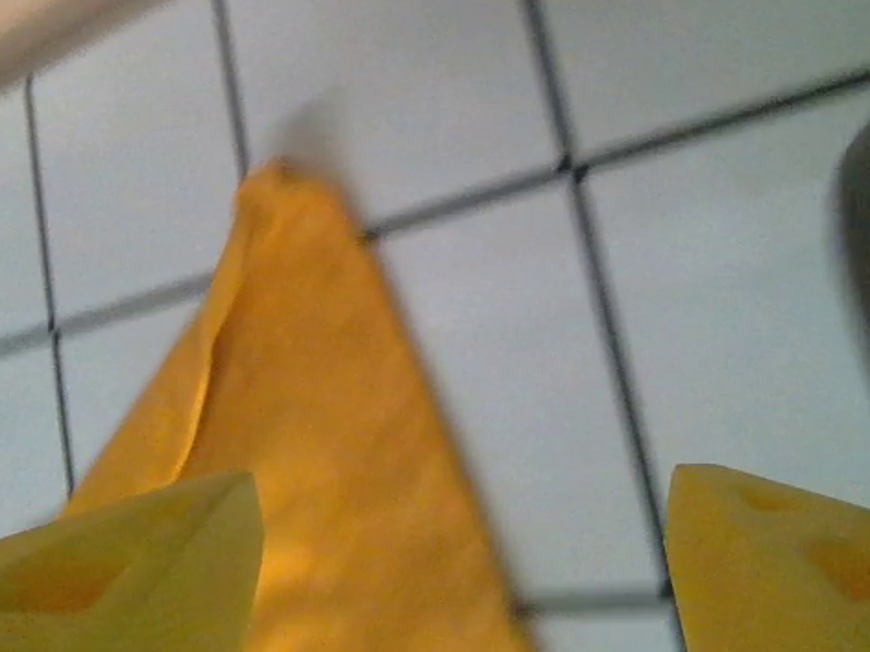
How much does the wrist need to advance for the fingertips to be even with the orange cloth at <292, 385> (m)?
Roughly 0.101 metres ahead of the tips.
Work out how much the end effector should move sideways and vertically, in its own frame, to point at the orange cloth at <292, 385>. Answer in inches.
Go 1.8 inches to the left and 2.4 inches down.
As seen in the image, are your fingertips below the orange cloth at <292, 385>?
Yes.
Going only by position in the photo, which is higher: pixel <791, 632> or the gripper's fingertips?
The gripper's fingertips are higher in the photo.
